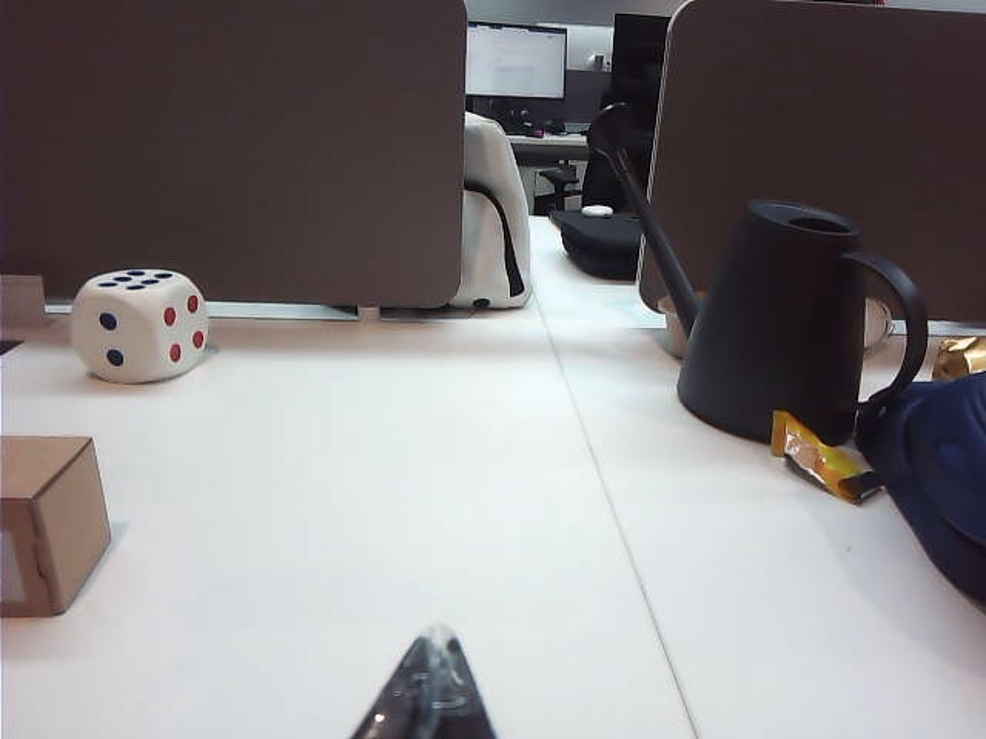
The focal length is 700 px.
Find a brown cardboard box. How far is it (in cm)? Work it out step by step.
Position in the image: (53, 507)
Endpoints: (54, 438), (54, 613)
Size in pixels = 613 - 438 = 175 px
Physical size ~ 8.8 cm
Distance = focal length * physical size / size in pixels = 700 * 8.8 / 175 = 35.2 cm
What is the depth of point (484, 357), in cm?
69.0
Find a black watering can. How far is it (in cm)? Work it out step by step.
Position in the image: (775, 331)
Endpoints: (679, 396), (778, 202)
Size in pixels = sqrt((778 - 679)**2 + (396 - 202)**2) = 218 px
Physical size ~ 17.5 cm
Distance = focal length * physical size / size in pixels = 700 * 17.5 / 218 = 56.2 cm
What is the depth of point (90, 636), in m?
0.331
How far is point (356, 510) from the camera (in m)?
0.437
